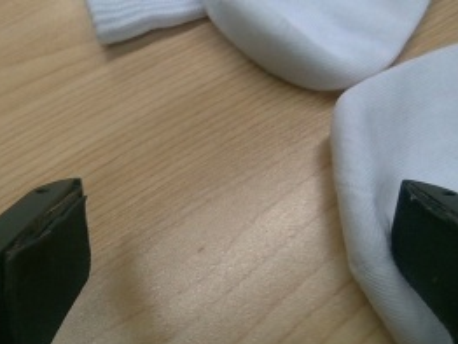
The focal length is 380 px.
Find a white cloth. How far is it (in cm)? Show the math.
Pixel: (126, 18)
Opposite edges: (93, 21), (186, 21)
Size in the image = 186 - 93 = 93 px
True size: about 3.4 cm
Depth = focal length * true size / size in the image = 380 * 3.4 / 93 = 13.9 cm
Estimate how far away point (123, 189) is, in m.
0.123
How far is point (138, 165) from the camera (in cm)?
12.5
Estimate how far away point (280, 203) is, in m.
0.116
